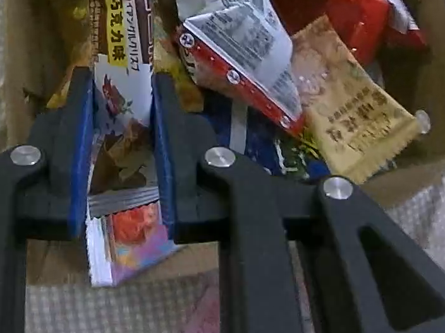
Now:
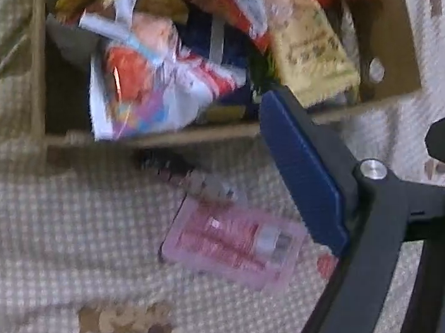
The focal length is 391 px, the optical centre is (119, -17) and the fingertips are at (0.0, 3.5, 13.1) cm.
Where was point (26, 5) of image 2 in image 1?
[14, 97]
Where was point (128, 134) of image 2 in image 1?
[129, 275]
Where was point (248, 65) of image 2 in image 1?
[278, 147]
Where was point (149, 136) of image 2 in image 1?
[155, 268]
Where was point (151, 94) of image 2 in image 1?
[155, 228]
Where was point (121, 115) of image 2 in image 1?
[121, 257]
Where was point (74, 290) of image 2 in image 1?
out of view
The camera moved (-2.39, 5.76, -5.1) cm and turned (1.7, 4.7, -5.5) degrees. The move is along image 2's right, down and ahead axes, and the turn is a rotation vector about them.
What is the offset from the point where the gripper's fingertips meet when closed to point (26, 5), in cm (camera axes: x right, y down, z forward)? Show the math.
Match in image 1: (14, 97)
Lens distortion: small
Corrected for the turn = (14, 97) rotated by (-1.7, -4.7, 5.5) degrees = (-34, 100)
Parallax in y = 100 - 5 = 95 px
Pixels from centre = 100 - (-17) = 117 px
Depth = (focal length × move down - pixels from centre × move ahead) / parallax = (391 × 5.76 - 117 × (-5.1)) / 95 = (2252.16 - (-596.7)) / 95 = 2848.86 / 95 = 30.0 cm
Right of the camera ≈ -7.3 cm
Down from the camera ≈ 1.7 cm
From the fingertips = (right, down, depth) - fingertips = (-7.3, 1.7, 30.0) - (0.0, 3.5, 13.1) = (-7.3, -1.8, 16.9) cm
Between the fingers? no
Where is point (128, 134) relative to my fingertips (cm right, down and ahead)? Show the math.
Match in image 1: (129, 275)
Lens distortion: too large to triangulate
Depth ≈ 18.4 cm
Right of the camera ≈ 0.4 cm
Down from the camera ≈ 7.5 cm
From the fingertips = (right, down, depth) - fingertips = (0.4, 7.5, 18.4) - (0.0, 3.5, 13.1) = (0.4, 4.0, 5.3) cm
Between the fingers? no
